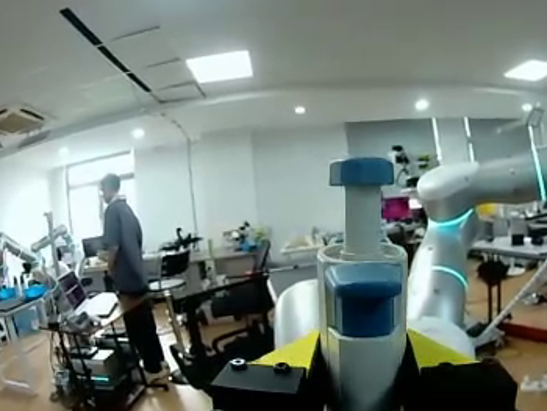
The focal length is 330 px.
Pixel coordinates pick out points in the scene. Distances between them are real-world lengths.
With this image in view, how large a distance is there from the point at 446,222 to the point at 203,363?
4.150ft

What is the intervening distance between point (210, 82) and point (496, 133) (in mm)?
5235

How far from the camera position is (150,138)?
4.84 m

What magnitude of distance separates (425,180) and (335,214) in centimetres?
470.2

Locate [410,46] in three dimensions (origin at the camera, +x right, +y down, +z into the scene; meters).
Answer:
(1.241, -1.575, 2.756)

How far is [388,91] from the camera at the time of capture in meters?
3.90

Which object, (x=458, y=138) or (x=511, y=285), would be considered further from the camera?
(x=458, y=138)

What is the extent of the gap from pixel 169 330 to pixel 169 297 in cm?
134.2

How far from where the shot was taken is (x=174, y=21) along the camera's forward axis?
210.5 centimetres

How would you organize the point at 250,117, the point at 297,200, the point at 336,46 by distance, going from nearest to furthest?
1. the point at 336,46
2. the point at 250,117
3. the point at 297,200

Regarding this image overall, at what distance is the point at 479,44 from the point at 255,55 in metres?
2.22

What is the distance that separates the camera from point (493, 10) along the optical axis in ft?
6.24

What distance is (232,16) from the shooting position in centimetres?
217.9

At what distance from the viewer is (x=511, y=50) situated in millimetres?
2590

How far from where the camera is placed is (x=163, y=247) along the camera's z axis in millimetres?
4740

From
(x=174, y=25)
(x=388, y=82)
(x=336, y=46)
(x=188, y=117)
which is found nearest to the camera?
(x=174, y=25)

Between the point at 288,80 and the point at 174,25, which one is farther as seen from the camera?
the point at 288,80

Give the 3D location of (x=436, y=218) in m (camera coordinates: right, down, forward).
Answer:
(0.304, 0.024, 0.568)

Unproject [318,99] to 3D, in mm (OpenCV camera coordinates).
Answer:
(525, -1353, 4057)

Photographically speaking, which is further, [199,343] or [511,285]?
[511,285]

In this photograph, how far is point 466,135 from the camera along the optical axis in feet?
17.49

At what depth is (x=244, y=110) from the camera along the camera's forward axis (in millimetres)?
4228

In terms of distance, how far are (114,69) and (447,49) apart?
325.0cm
